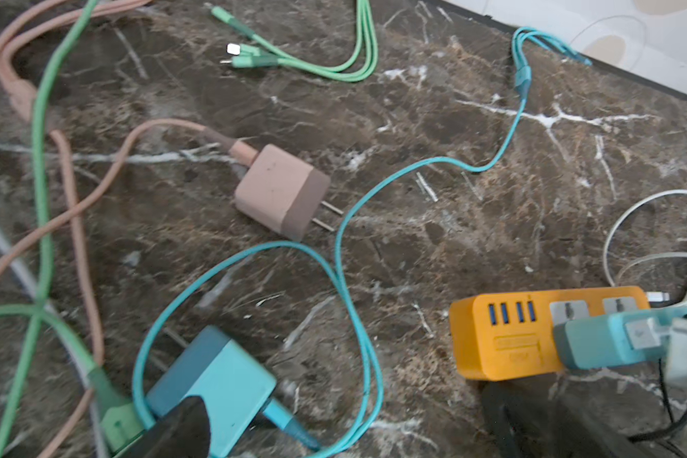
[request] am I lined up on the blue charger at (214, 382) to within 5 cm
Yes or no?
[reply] no
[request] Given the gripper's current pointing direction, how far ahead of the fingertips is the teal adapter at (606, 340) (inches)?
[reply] about 3.2 in
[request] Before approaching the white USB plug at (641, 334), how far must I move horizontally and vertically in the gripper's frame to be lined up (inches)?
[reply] right: 5.6 in, down: 1.8 in
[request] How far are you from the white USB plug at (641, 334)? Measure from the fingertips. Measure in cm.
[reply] about 17.0 cm
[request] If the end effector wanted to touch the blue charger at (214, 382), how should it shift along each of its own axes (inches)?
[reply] left: 3.1 in, down: 2.1 in, forward: 2.2 in
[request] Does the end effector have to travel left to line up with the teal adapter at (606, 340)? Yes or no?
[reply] no
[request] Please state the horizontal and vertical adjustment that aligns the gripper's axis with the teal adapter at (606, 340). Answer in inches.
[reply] right: 5.1 in, down: 2.1 in
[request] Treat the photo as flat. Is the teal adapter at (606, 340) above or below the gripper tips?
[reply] above
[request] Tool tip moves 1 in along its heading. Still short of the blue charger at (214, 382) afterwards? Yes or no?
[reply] yes
